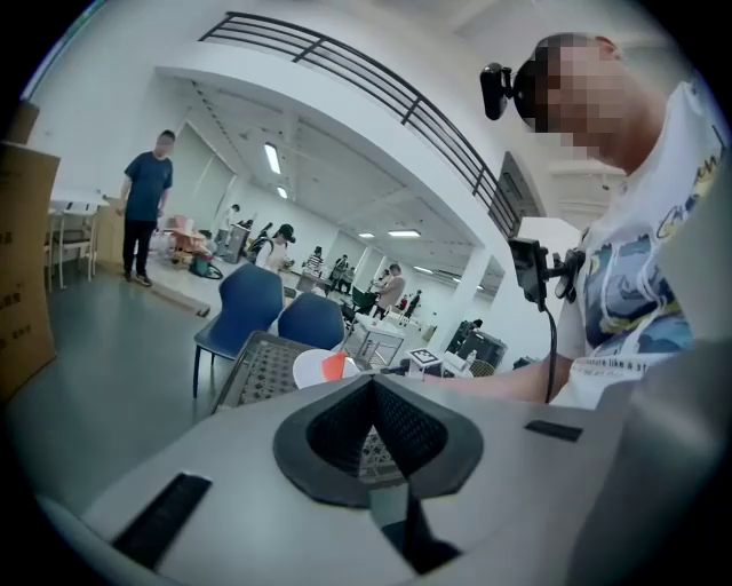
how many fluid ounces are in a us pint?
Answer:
16 fluid ounces
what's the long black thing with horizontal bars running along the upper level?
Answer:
it's a metal railing.
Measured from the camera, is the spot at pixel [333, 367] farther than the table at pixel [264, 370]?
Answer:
No.
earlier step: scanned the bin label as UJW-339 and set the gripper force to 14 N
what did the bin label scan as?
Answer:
UJW-339
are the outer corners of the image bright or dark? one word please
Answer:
dark
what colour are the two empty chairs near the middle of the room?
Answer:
the two chairs are blue.
